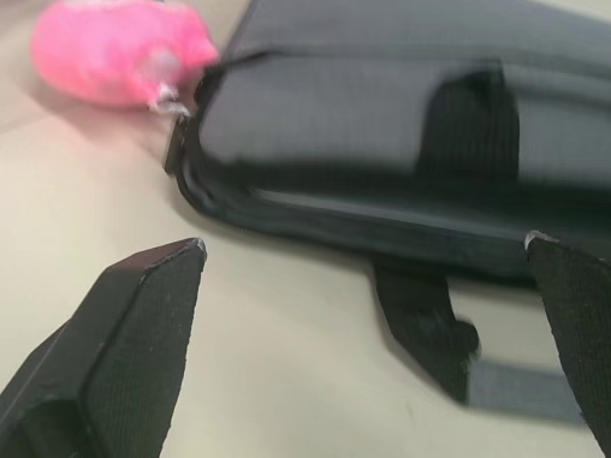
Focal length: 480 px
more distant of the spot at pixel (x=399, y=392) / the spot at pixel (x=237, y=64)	the spot at pixel (x=237, y=64)
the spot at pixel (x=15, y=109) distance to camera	251 millimetres
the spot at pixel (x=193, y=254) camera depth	94 millimetres
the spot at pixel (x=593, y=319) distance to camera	76 millimetres
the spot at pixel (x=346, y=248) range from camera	199 millimetres
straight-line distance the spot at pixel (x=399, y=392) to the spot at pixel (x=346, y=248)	62 millimetres
